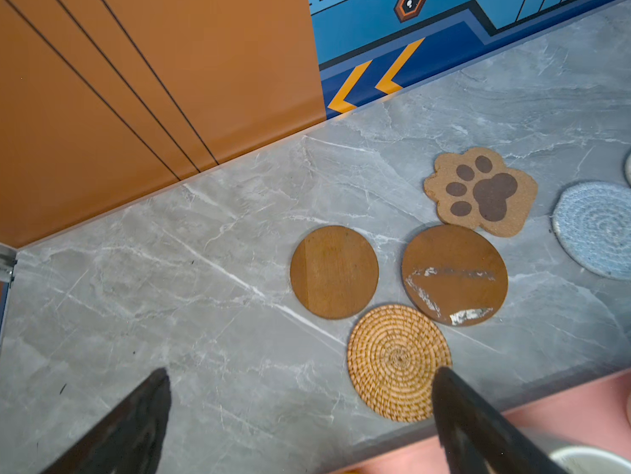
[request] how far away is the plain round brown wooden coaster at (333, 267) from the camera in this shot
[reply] approximately 0.35 m
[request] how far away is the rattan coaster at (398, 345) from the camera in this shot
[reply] approximately 0.31 m
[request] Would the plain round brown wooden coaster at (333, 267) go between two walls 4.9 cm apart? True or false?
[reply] false
